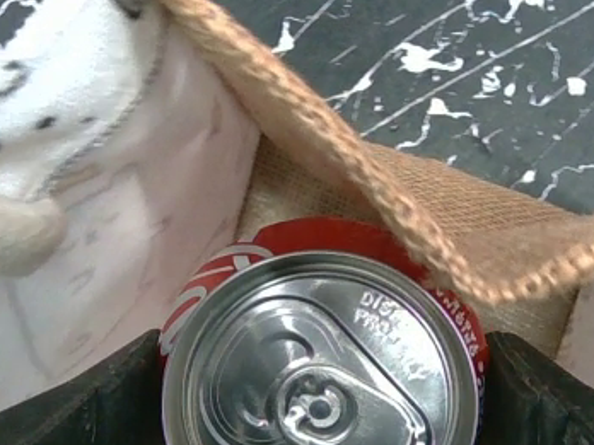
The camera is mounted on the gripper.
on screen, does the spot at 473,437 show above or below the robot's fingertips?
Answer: below
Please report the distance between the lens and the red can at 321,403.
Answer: 4.4 inches
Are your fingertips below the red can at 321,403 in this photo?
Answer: no
